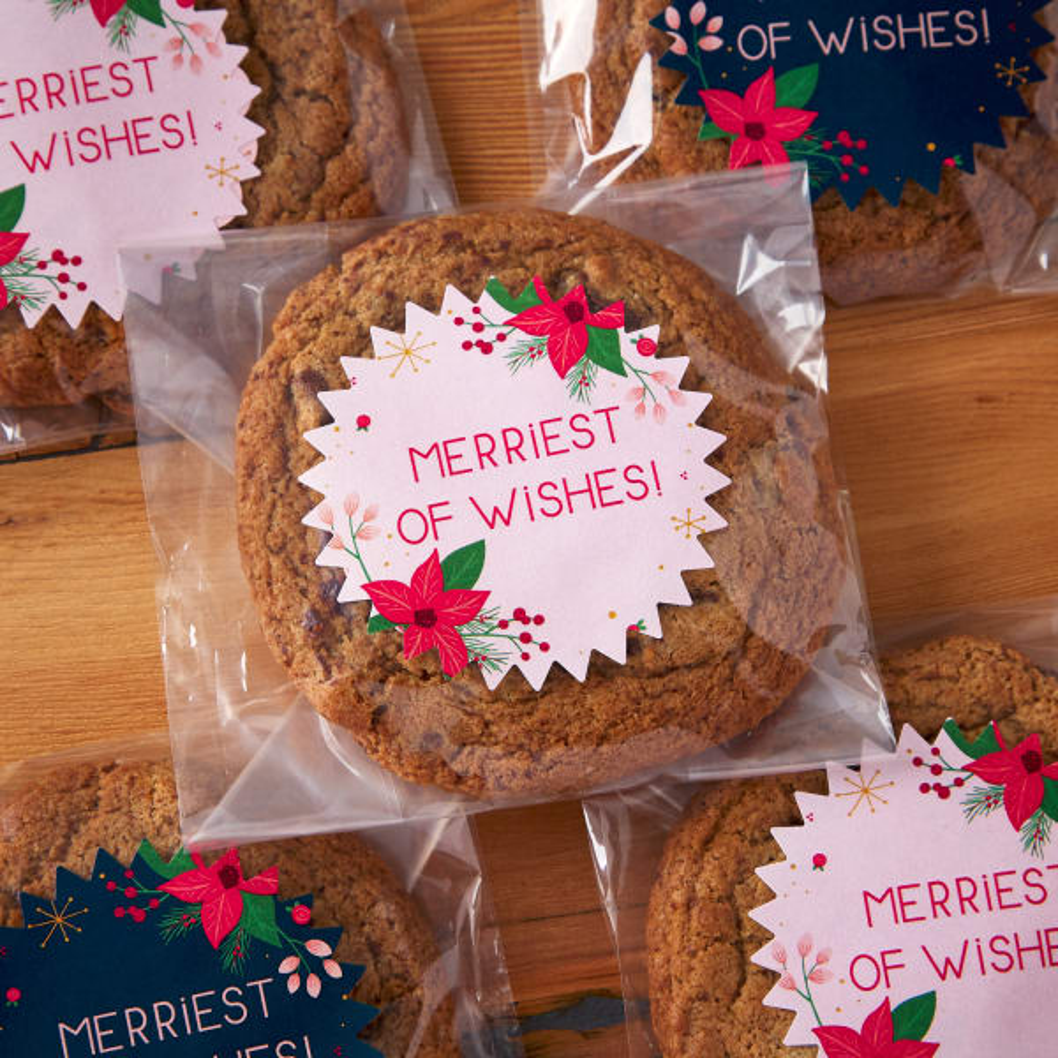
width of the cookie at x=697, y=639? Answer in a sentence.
For the cookie at x=697, y=639, the width is 11.2 centimeters.
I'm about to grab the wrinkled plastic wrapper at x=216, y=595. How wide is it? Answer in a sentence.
The true width of the wrinkled plastic wrapper at x=216, y=595 is 12.9 centimeters.
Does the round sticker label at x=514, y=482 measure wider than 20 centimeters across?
no
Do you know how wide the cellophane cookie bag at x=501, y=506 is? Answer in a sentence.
The physical width of the cellophane cookie bag at x=501, y=506 comes out to 12.0 centimeters.
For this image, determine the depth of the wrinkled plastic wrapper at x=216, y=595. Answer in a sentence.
The wrinkled plastic wrapper at x=216, y=595 lies at roughly 32.6 centimeters from the camera.
